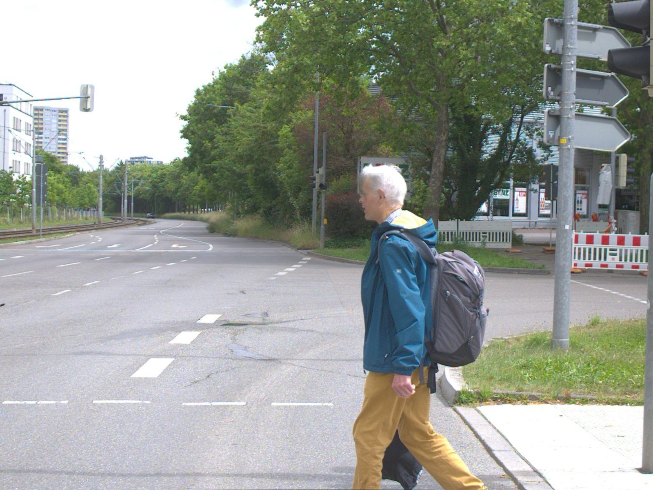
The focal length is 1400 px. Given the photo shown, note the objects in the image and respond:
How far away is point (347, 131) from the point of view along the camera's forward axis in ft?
194

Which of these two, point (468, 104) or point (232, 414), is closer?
point (232, 414)

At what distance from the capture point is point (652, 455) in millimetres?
8985

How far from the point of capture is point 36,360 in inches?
556

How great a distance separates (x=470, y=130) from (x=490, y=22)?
422 inches

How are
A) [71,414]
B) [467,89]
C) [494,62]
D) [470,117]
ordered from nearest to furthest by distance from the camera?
[71,414] → [494,62] → [467,89] → [470,117]

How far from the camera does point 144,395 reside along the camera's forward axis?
11.5m

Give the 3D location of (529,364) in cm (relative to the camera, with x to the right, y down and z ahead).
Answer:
(186, 109, 1290)

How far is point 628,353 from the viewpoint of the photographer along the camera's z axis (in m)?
14.4

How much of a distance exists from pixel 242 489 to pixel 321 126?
5443cm

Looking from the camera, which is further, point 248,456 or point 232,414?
point 232,414

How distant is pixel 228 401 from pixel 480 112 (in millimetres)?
40291

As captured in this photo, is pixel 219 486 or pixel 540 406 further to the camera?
pixel 540 406

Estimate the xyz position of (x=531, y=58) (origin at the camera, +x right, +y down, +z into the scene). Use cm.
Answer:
(703, -636, 4804)

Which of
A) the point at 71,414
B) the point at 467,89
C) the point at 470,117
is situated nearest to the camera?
the point at 71,414

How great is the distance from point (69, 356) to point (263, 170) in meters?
60.6

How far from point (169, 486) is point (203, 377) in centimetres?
494

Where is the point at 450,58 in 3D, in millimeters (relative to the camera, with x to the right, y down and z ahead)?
(4023, -6011, 45458)

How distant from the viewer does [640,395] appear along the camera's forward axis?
36.9 feet

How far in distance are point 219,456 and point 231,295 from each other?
16113 millimetres

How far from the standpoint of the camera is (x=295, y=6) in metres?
45.9

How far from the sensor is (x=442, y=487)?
6.86 metres

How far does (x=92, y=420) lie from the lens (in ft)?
33.4
